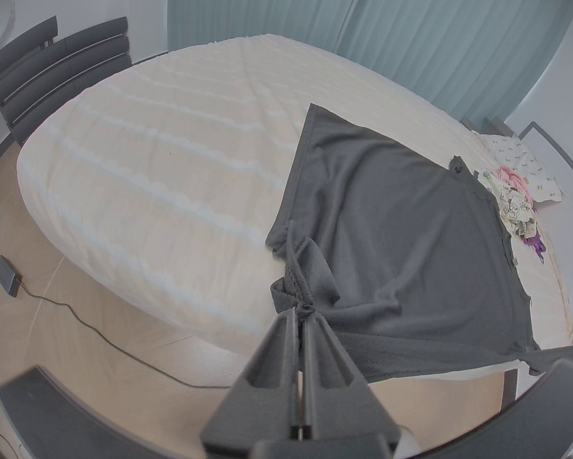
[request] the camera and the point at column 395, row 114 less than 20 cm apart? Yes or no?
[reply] No
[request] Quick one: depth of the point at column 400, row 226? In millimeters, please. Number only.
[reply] 228
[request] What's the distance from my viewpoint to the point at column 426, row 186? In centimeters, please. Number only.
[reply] 30.1
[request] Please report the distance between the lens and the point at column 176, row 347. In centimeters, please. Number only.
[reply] 43.7
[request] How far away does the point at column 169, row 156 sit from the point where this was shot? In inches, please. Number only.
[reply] 8.0
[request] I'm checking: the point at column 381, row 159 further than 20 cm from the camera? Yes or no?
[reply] Yes
